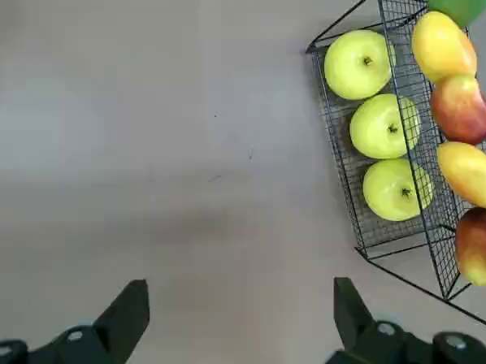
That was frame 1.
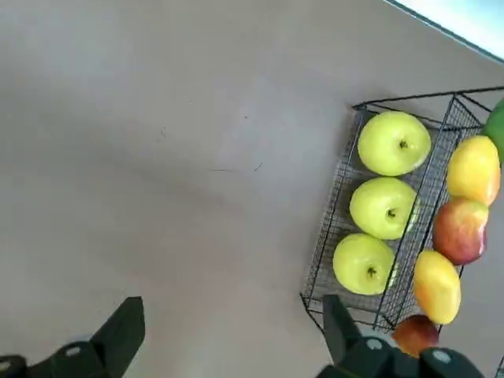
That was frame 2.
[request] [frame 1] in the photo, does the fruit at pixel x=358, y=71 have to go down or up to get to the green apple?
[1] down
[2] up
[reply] [1] down
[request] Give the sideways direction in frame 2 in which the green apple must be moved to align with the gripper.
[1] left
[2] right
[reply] [1] left
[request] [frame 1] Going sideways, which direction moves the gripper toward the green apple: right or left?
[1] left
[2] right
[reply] [2] right
